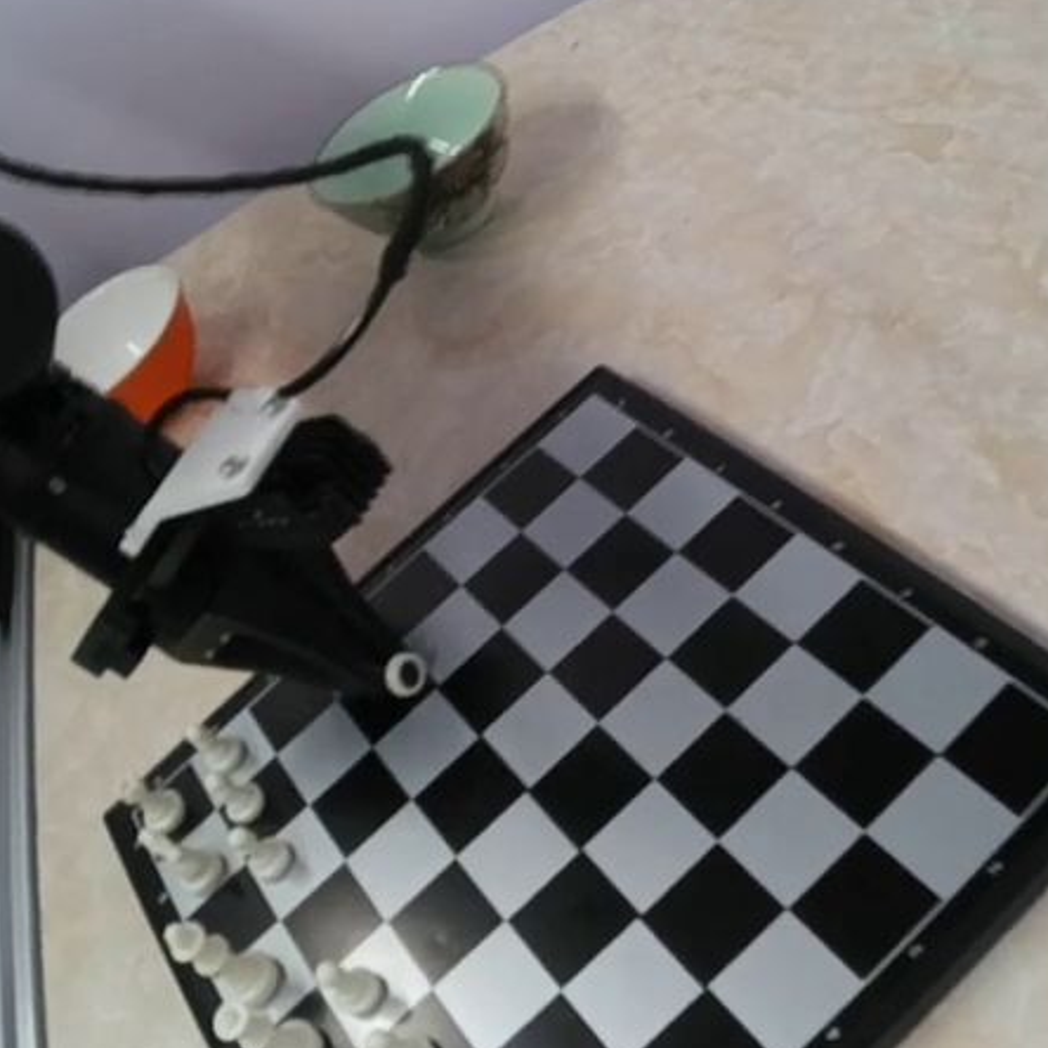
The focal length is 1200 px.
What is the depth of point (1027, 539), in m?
0.394
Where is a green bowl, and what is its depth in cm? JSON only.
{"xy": [452, 107], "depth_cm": 64.8}
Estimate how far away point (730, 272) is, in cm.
54.1
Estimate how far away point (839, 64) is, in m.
0.612
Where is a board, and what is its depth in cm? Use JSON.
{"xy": [728, 782], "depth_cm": 36.6}
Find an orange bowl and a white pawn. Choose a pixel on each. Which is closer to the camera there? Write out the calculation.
Orange bowl: at (126, 338), depth ≈ 67.2 cm
White pawn: at (357, 992), depth ≈ 36.3 cm
Compare the depths: 36.3 < 67.2
Closer: white pawn
